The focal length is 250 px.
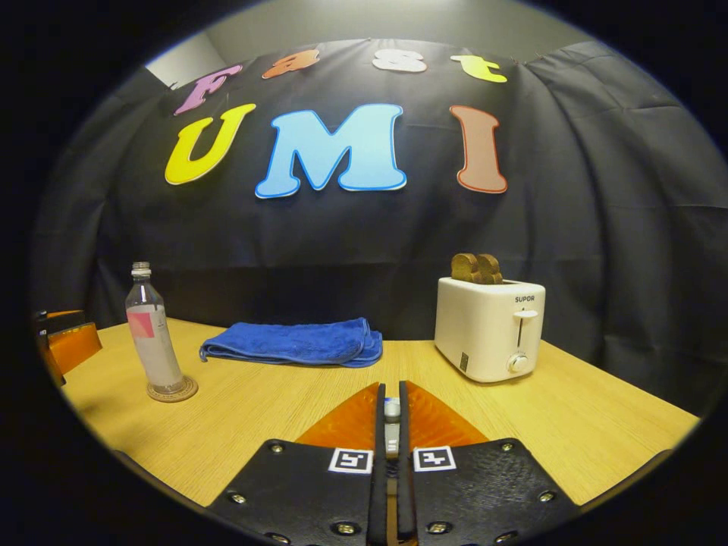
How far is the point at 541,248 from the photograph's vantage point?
493 mm

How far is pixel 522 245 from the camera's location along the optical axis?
1.647ft

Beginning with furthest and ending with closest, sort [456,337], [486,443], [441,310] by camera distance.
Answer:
[441,310]
[456,337]
[486,443]

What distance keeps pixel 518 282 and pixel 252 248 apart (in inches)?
21.58

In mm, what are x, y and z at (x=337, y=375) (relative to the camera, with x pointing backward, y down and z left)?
(-356, 186, 47)

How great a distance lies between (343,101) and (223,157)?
36.2 cm

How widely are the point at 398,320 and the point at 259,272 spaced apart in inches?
13.32

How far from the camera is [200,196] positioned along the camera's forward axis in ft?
1.666

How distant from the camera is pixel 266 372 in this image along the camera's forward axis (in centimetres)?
35.2

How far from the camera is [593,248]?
40.2 cm

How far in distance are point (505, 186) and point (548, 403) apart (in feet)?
1.805

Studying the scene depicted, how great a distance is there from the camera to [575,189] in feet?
1.410

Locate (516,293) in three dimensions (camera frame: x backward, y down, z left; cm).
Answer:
(-26.8, 3.0, -19.5)

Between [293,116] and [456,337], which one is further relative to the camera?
[293,116]

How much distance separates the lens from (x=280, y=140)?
0.504 metres

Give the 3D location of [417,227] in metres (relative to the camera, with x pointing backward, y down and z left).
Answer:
(-0.503, -0.110, -0.113)

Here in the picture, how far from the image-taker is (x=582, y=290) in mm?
420

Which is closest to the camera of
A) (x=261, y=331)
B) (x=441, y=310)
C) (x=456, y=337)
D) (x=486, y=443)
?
(x=486, y=443)

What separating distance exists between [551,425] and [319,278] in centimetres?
50.7

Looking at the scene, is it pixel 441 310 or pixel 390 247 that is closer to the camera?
pixel 441 310

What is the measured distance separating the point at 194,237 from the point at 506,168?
2.762ft

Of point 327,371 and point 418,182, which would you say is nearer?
point 327,371

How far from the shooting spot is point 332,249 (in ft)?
1.675
